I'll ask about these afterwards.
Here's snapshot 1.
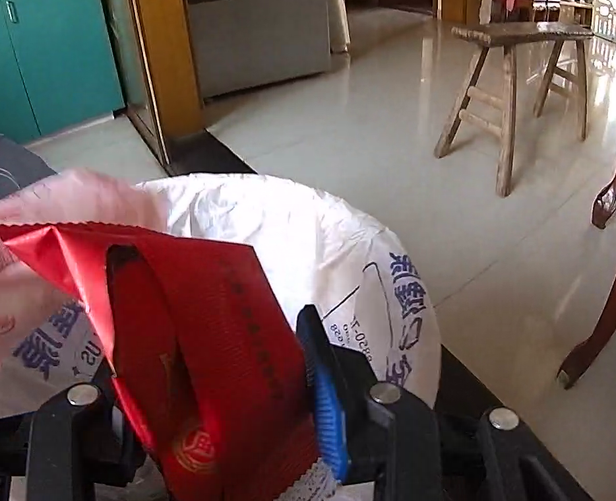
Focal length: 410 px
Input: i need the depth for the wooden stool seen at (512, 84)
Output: Maybe 95.7 centimetres.
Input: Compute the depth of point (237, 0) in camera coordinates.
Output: I'd estimate 147.6 centimetres.
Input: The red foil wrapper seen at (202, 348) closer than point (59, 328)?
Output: Yes.
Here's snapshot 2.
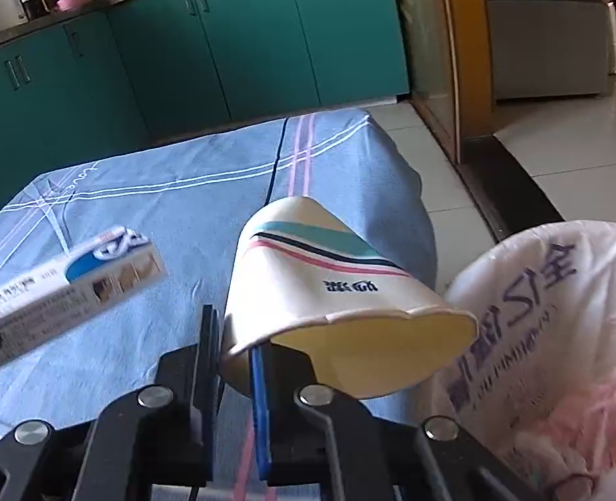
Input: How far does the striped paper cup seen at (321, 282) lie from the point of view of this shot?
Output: The striped paper cup seen at (321, 282) sits about 12.2 centimetres away.
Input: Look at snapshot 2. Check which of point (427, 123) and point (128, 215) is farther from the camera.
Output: Farther: point (427, 123)
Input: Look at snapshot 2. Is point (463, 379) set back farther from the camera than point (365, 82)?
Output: No.
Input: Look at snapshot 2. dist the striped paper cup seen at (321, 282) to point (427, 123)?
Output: Somewhere around 158.6 centimetres.
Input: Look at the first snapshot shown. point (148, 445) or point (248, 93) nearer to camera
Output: The closer one is point (148, 445).
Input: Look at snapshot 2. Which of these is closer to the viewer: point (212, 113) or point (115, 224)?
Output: I'd say point (115, 224).
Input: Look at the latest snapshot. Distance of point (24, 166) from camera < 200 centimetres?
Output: Yes.
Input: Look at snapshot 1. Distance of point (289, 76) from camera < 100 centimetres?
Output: No.
